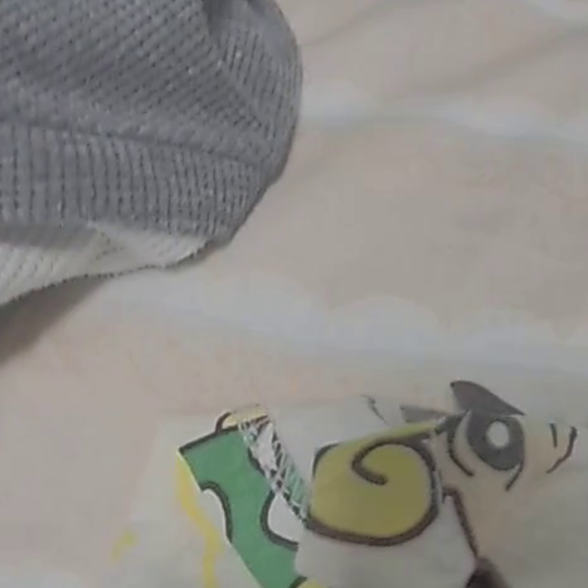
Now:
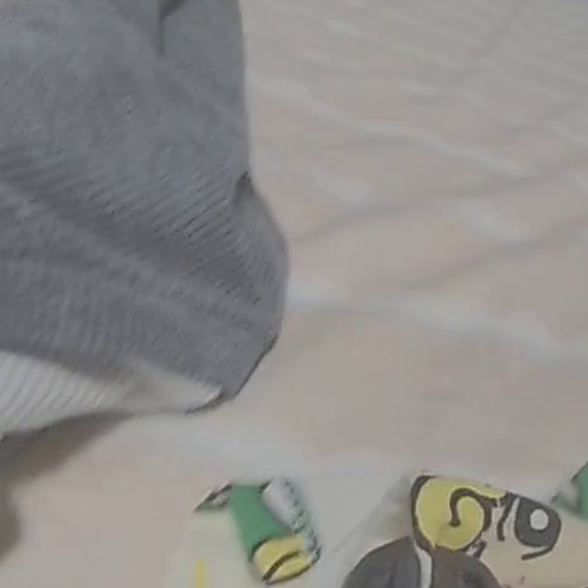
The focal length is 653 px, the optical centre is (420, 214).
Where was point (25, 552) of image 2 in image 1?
out of view
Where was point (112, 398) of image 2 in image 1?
[73, 266]
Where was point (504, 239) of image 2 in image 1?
[570, 22]
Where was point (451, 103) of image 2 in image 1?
out of view
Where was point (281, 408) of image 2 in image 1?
[284, 251]
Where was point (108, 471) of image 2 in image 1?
[82, 347]
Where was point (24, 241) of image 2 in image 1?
out of view
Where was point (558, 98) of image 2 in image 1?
out of view
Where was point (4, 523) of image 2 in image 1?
out of view
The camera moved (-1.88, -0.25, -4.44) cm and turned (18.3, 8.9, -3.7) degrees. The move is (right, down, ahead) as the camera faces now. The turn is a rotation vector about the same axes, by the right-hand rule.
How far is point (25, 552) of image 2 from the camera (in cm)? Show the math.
In image 1: out of view, so can't triangulate
Depth ≈ 12.7 cm
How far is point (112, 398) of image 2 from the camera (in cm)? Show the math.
In image 1: (73, 266)
Lens distortion: too large to triangulate
Depth ≈ 15.6 cm
